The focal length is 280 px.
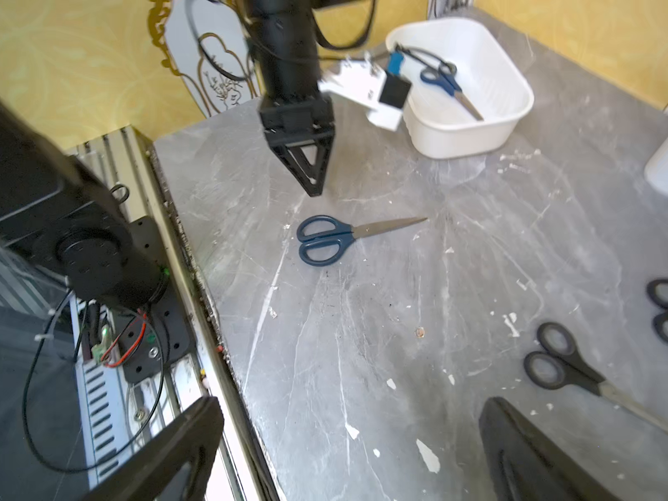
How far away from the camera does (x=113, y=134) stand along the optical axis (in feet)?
1.631

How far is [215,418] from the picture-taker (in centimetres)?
9.9

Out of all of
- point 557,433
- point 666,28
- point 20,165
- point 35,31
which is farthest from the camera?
point 666,28

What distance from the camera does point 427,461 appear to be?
248 millimetres

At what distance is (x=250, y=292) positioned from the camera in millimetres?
341

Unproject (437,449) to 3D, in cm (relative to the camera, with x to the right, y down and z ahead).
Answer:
(9.4, 16.9, 25.1)

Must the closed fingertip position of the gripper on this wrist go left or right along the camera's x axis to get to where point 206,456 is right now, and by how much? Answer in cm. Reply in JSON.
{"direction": "left", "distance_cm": 4.5}

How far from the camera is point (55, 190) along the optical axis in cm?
20.4

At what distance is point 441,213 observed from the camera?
1.207 ft

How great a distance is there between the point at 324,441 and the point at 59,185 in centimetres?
28.6

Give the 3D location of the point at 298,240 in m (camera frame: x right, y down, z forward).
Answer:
(-0.045, -0.012, 0.369)

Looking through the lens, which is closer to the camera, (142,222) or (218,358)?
(218,358)

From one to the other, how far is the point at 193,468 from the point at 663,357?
41.4 cm

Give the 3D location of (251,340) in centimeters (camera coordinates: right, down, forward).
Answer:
(-9.0, 9.2, 31.2)

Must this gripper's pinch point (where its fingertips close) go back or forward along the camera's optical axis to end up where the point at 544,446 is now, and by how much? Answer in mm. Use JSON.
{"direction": "back", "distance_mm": 27}

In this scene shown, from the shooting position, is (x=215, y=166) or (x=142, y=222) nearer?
(x=142, y=222)

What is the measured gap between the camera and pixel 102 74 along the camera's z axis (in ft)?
1.450

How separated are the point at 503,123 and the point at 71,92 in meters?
0.627

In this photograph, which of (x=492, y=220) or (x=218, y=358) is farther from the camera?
(x=492, y=220)

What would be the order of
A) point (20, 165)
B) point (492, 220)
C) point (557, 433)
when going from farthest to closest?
point (492, 220)
point (557, 433)
point (20, 165)

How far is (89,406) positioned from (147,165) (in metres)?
0.328

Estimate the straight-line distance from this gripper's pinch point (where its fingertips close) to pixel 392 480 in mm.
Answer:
209

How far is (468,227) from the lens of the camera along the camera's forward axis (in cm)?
35.4

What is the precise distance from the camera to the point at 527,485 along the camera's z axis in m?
0.074

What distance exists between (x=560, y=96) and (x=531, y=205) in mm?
235

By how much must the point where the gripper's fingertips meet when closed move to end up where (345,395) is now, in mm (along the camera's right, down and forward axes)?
(8, 84, 185)

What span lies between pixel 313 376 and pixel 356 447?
7.1cm
